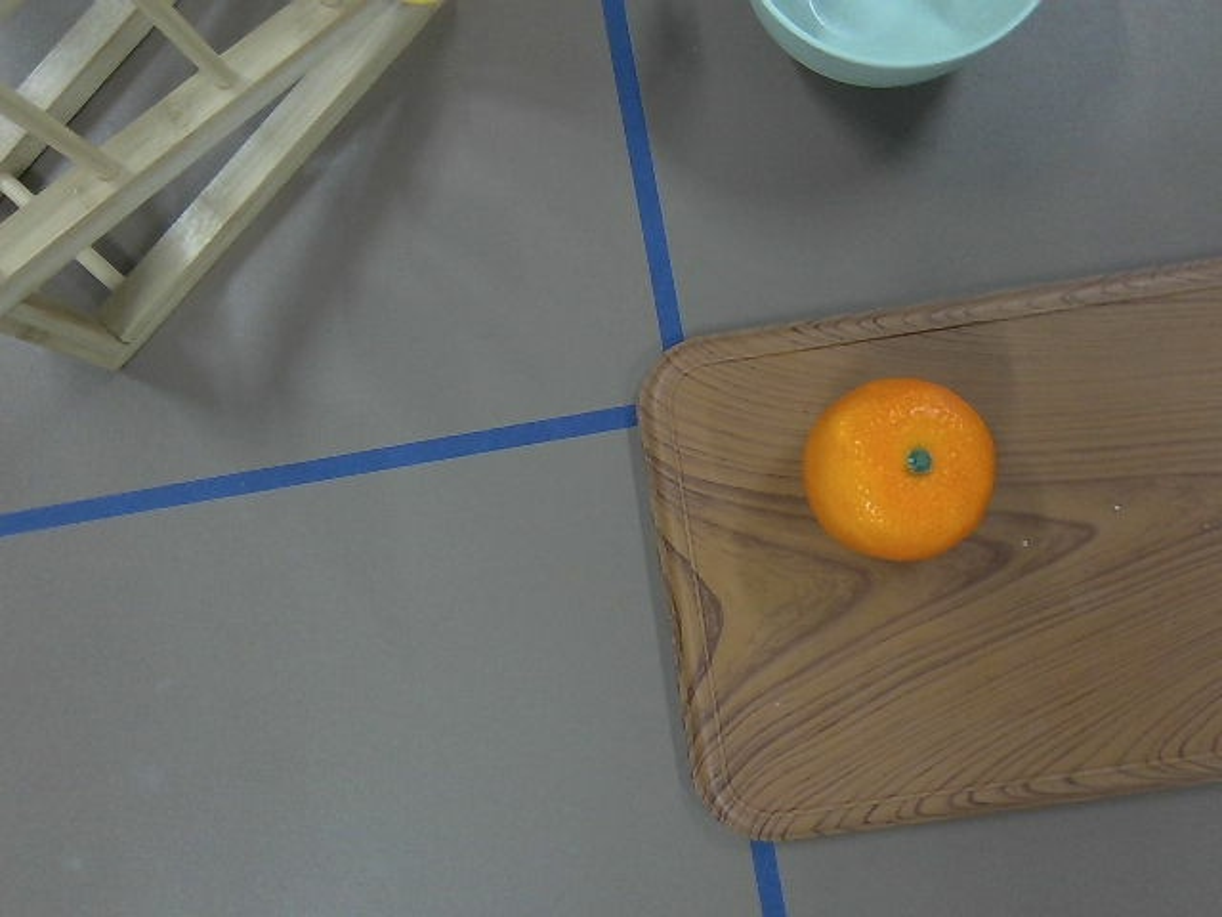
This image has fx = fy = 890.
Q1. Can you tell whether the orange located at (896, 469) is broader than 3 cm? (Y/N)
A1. Y

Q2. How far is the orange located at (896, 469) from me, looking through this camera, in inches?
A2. 13.0

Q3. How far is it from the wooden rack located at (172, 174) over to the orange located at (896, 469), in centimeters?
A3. 30.3

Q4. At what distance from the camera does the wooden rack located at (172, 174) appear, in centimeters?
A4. 35.0

